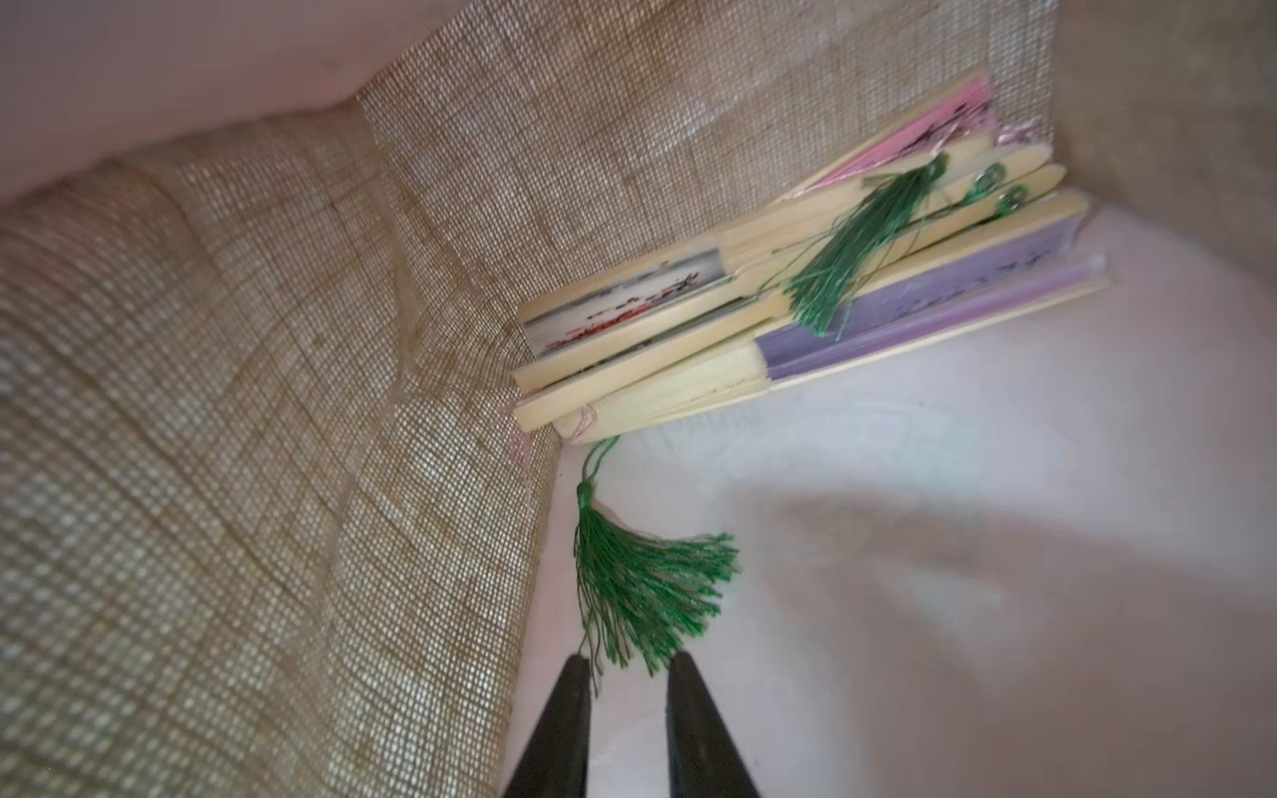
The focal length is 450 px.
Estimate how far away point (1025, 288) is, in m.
0.16
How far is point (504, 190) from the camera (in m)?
0.22
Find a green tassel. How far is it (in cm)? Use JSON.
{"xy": [880, 217], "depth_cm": 16.9}
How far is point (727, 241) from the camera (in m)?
0.20
